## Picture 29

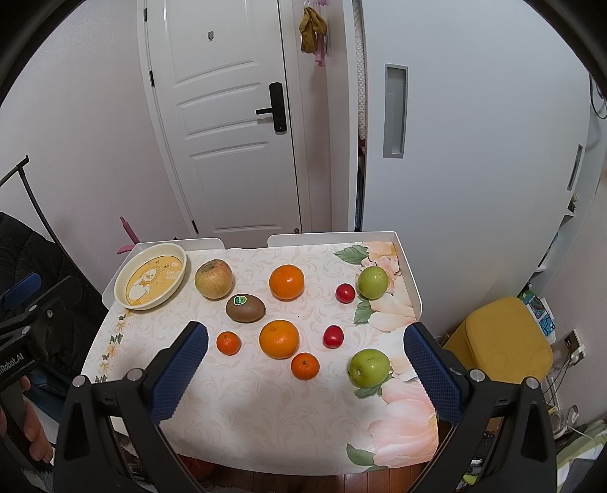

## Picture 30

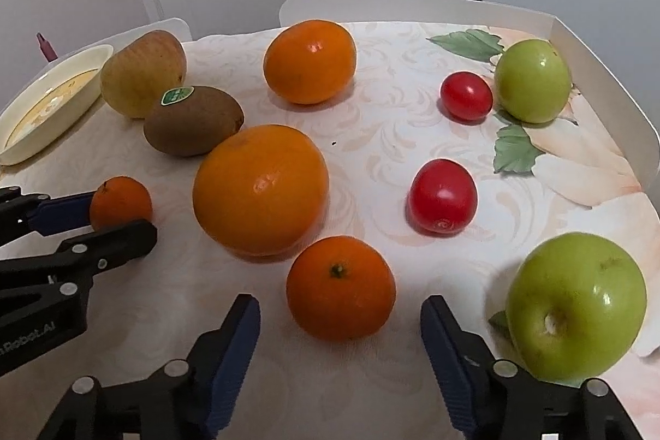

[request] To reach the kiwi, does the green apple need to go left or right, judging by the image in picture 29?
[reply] left
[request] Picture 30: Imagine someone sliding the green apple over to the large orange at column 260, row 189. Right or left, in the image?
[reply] left
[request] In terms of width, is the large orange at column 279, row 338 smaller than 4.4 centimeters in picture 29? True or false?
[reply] false
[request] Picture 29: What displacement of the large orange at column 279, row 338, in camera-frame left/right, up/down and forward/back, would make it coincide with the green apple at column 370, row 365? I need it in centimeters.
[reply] 11.3 to the right, 2.3 down and 4.6 back
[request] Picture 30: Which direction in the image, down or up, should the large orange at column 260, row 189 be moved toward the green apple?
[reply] down
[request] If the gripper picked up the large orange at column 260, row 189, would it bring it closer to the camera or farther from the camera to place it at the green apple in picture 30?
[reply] closer
